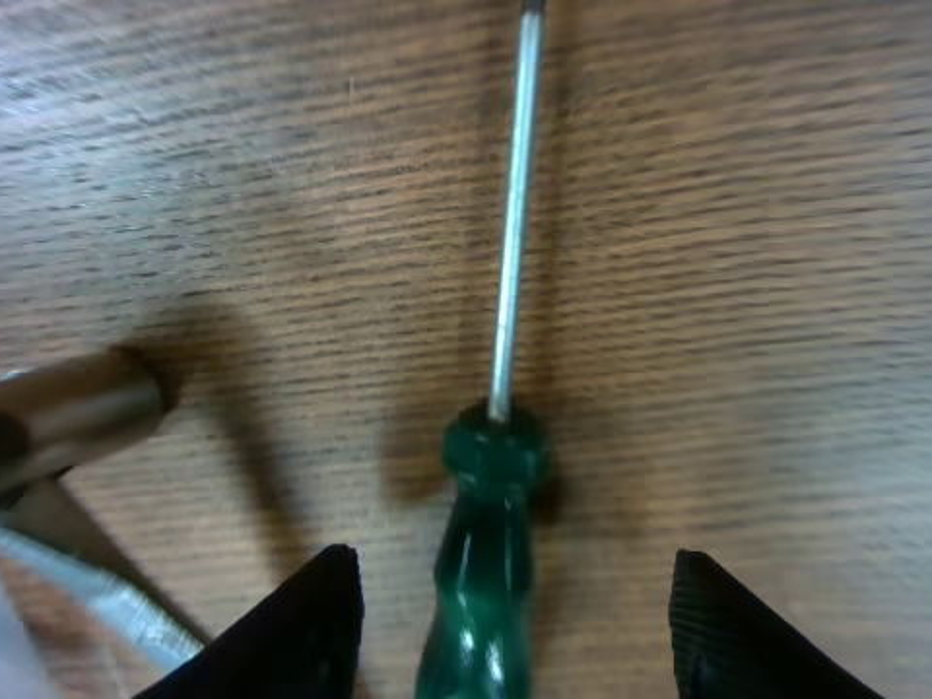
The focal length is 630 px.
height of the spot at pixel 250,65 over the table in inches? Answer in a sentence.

The spot at pixel 250,65 is 0.0 inches above the table.

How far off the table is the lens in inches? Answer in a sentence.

The camera is 3.6 inches above the table.

